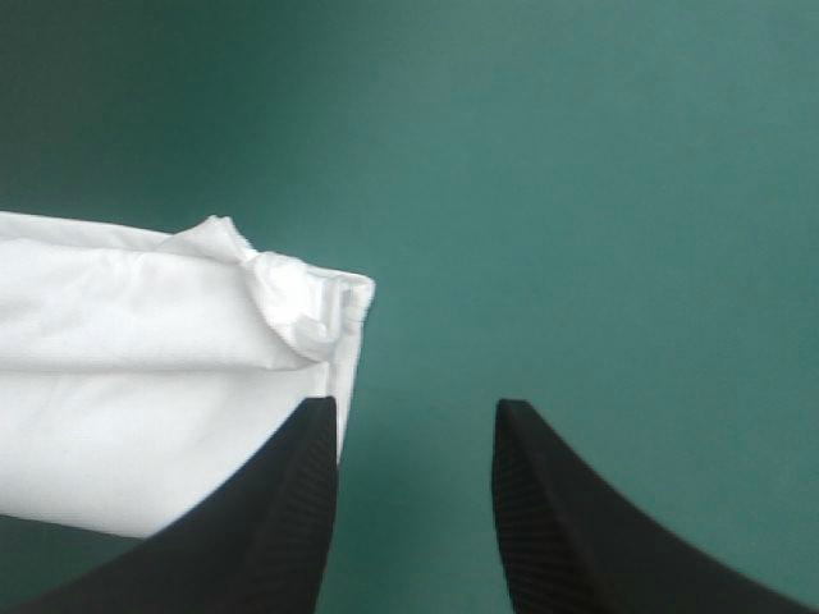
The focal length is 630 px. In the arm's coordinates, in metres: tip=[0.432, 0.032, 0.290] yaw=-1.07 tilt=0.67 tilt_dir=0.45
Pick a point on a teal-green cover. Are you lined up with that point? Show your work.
Teal-green cover: pixel (576, 192)
Where the gripper would land if it went straight down: (388, 463)
Gap right in the picture ≈ 0.101 m
Gap up in the picture ≈ 0.150 m
Picture right, in the arm's axes = (cos(yaw), sin(yaw)) = (cos(-1.07), sin(-1.07)) = (0.480, -0.877)
Picture up, in the arm's axes = (-sin(yaw), cos(yaw)) = (0.877, 0.480)
Move = gap right × picture right + gap up × picture up = 0.101 × (0.480, -0.877) + 0.150 × (0.877, 0.480) = (0.180, -0.017) m
Goal = tip + move = (0.432, 0.032) + (0.180, -0.017) = (0.612, 0.015) m
Distance to move = √(0.180² + (-0.017)²) = 0.181 m
Lined up (within 0.02 m)? 0.181 ≥ 0.02, so no
